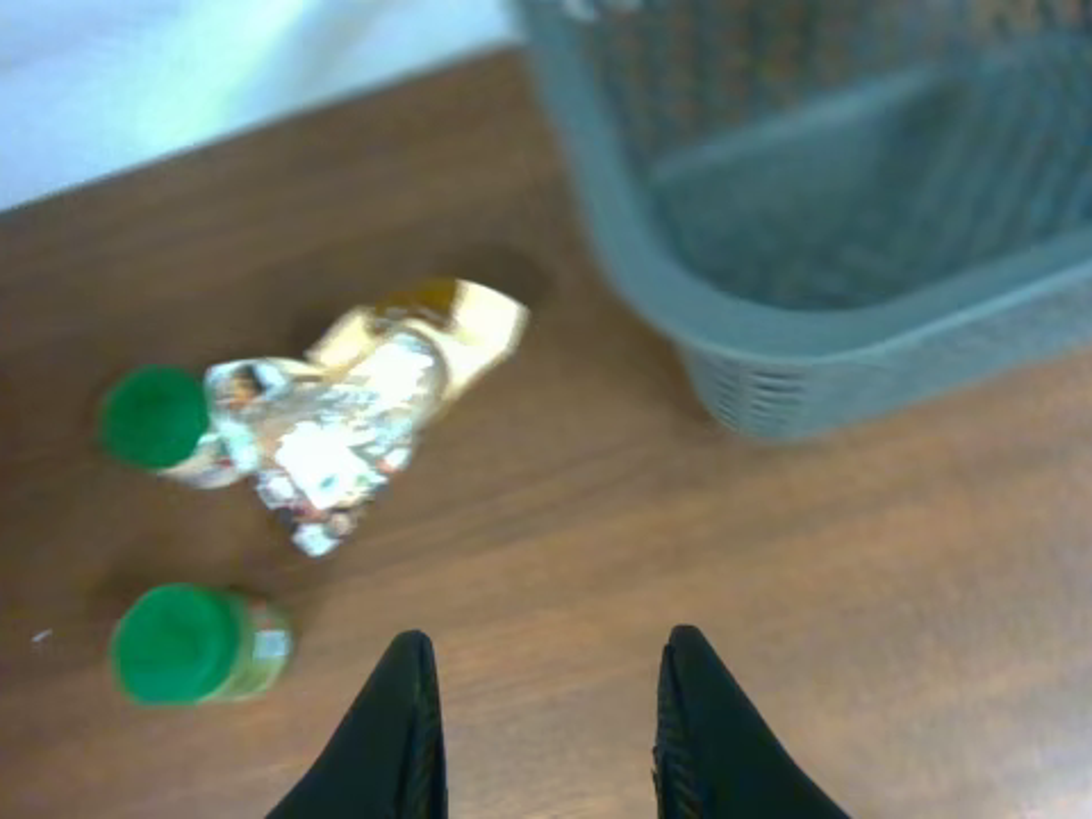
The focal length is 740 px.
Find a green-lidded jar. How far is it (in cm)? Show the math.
Position in the image: (201, 638)
Endpoints: (202, 588), (202, 701)
Size in the image = 701 - 588 = 113 px
Real size ≈ 6.4 cm
Distance = focal length × real size / size in the image = 740 × 6.4 / 113 = 41.9 cm
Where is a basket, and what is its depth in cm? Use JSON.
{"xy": [915, 192], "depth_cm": 50.4}
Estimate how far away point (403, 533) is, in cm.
50.7
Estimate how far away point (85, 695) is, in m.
0.50
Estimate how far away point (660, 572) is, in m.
0.47
